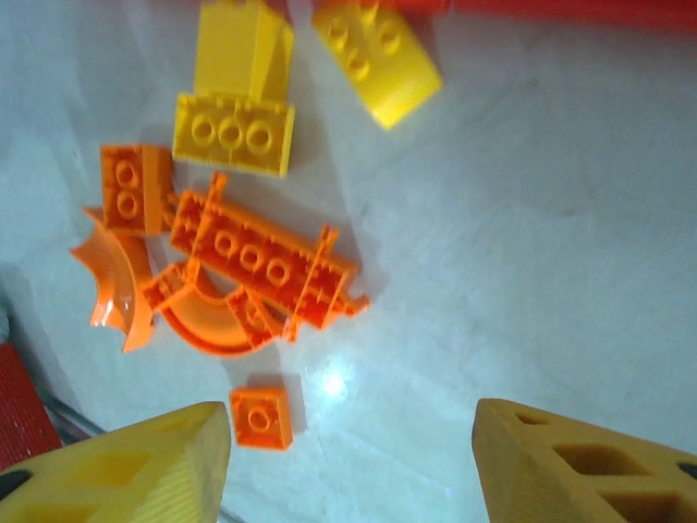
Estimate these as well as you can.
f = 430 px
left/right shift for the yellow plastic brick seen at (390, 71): 2 centimeters right.
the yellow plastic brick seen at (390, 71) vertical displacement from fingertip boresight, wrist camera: 7 centimeters up.
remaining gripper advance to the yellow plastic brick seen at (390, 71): 13 centimeters.
